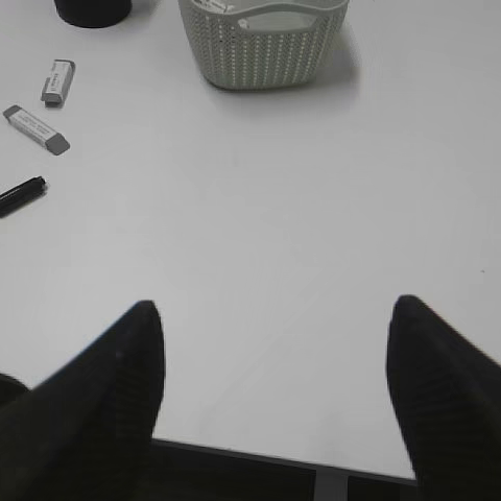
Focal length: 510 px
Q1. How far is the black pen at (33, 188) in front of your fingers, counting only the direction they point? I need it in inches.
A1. It's 11.2 inches.

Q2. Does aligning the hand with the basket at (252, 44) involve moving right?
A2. nope

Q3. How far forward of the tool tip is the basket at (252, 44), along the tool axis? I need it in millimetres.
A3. 370 millimetres more.

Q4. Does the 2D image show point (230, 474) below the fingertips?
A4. Yep.

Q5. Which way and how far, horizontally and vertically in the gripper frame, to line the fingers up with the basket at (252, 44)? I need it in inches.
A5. Shift 0.7 inches left and 1.5 inches up.

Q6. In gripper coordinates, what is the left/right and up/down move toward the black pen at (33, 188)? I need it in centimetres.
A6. It's 18.6 centimetres left and 6.2 centimetres down.

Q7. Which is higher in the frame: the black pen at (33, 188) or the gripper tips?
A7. In the frame, the black pen at (33, 188) appears higher than the gripper tips.

